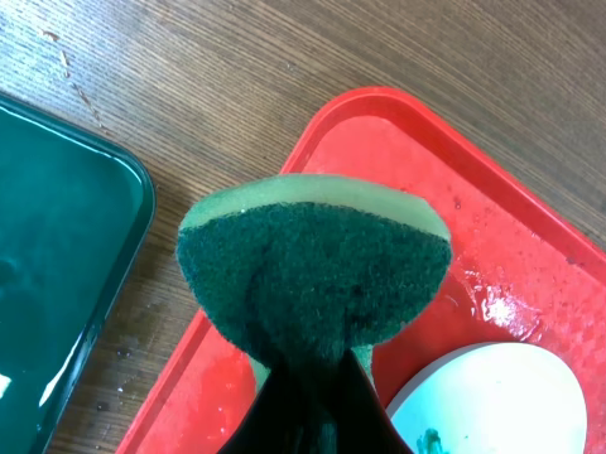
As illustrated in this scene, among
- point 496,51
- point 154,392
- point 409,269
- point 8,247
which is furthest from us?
point 496,51

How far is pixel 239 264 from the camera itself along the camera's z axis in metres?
0.084

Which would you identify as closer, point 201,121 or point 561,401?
point 201,121

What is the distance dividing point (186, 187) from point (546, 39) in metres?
0.252

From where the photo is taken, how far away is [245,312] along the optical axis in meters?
0.087

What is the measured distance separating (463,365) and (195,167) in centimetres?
21.7

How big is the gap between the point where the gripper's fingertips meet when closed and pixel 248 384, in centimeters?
17.0

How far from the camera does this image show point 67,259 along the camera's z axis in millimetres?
210

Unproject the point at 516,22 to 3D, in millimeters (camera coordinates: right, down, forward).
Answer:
(139, -133, 258)

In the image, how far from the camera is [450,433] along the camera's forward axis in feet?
0.924

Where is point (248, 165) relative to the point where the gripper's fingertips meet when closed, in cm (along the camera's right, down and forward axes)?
(-3.3, -6.8, 13.5)

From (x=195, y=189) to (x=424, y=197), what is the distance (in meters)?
0.140

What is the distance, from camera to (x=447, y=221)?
0.871 ft

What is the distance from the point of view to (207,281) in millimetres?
88

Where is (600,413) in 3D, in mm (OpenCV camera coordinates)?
(254, 159, 335)

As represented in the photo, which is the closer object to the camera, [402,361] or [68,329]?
[68,329]

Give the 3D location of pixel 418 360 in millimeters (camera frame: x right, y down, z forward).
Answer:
(80, 92, 278)

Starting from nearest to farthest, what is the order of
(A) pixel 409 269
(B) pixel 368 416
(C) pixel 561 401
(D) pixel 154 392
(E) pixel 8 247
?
1. (B) pixel 368 416
2. (A) pixel 409 269
3. (E) pixel 8 247
4. (D) pixel 154 392
5. (C) pixel 561 401

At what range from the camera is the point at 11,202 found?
0.200 meters

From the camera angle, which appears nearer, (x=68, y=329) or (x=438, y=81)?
(x=68, y=329)

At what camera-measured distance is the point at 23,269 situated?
206 millimetres

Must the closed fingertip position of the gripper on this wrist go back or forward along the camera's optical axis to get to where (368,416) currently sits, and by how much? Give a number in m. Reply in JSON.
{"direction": "back", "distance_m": 0.031}

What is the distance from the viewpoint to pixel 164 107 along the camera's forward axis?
215 millimetres

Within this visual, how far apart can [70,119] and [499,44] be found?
0.837ft

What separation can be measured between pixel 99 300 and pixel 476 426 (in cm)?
26.3

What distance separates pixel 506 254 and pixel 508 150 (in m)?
0.072

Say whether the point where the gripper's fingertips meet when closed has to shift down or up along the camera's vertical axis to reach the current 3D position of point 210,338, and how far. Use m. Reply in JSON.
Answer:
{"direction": "down", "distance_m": 0.031}
